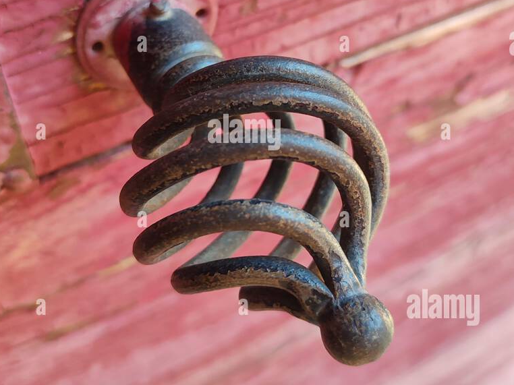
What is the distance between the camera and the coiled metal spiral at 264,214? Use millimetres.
181 millimetres
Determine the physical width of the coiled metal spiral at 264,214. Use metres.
0.053 metres
